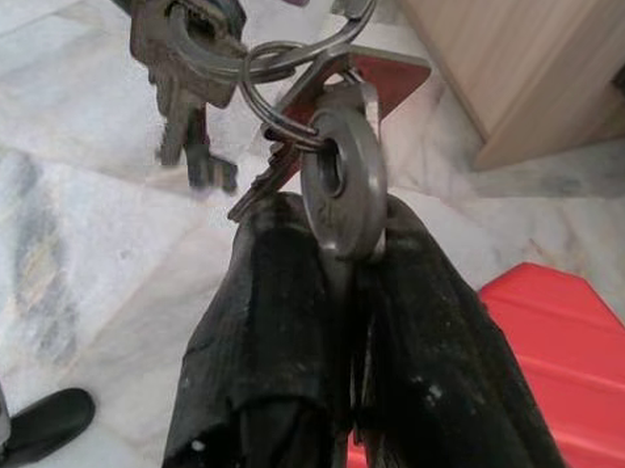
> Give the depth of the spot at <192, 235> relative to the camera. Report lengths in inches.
35.4 inches
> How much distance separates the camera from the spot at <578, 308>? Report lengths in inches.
16.8 inches
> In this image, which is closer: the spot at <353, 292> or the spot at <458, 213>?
the spot at <353, 292>
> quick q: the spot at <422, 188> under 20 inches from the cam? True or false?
false
